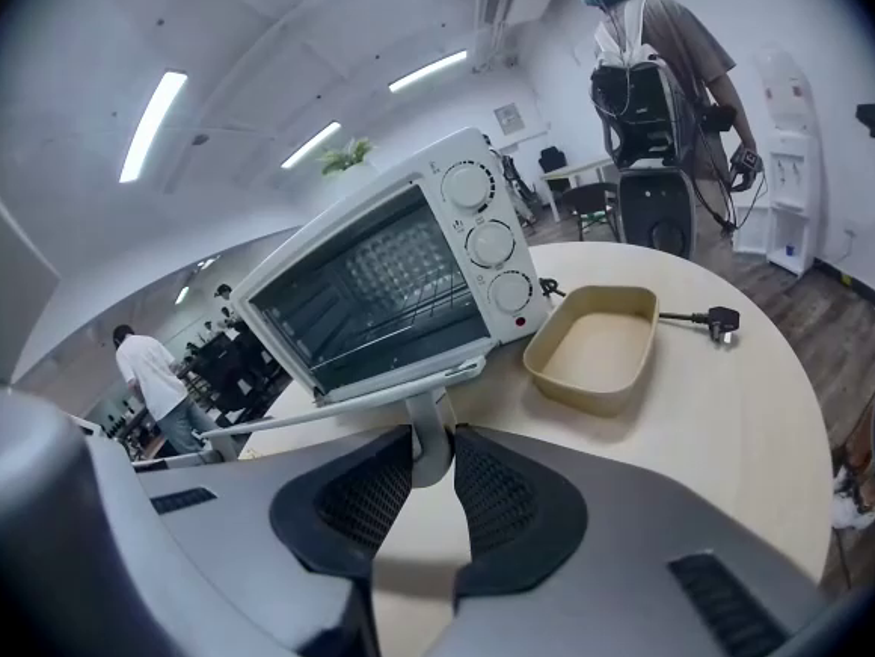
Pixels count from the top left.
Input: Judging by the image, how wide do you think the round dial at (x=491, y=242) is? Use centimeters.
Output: Roughly 5.0 cm.
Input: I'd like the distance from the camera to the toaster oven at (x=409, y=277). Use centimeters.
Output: Approximately 52.7 cm.
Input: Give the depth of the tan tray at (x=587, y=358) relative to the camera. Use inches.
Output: Close to 9.0 in.
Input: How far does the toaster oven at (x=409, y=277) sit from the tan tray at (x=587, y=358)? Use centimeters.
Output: Estimated: 40.3 cm.
